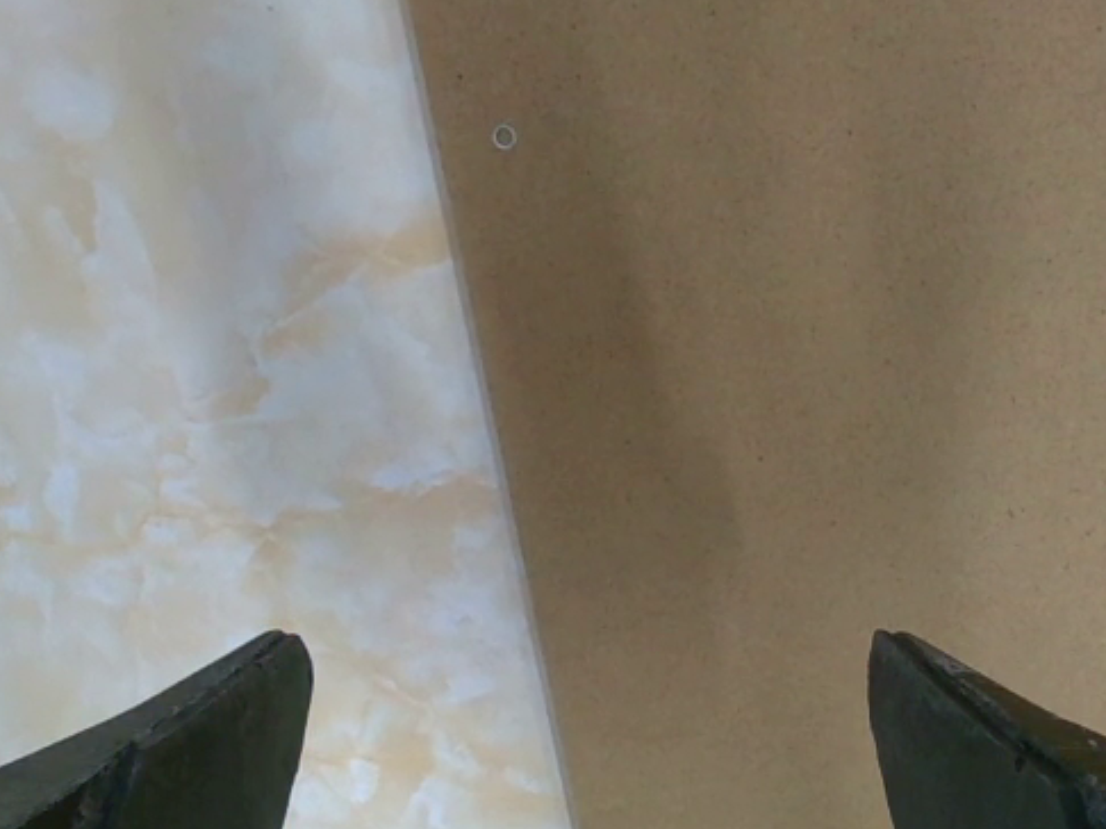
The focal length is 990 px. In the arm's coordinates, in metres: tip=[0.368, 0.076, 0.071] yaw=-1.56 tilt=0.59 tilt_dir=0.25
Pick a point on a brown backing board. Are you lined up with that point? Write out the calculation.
Brown backing board: pixel (1016, 319)
Where the gripper would land: (627, 546)
Gap right in the image ≈ 0.069 m
Gap up in the image ≈ 0.046 m
Image right, in the arm's axes = (cos(yaw), sin(yaw)) = (cos(-1.56), sin(-1.56)) = (0.011, -1.000)
Image up, in the arm's axes = (-sin(yaw), cos(yaw)) = (1.000, 0.011)
Move = gap right × image right + gap up × image up = 0.069 × (0.011, -1.000) + 0.046 × (1.000, 0.011) = (0.047, -0.068) m
Target = tip + move = (0.368, 0.076) + (0.047, -0.068) = (0.415, 0.008) m
Length of the move = √(0.047² + (-0.068)²) = 0.083 m
Lined up (within 0.02 m)? 0.083 ≥ 0.02, so no
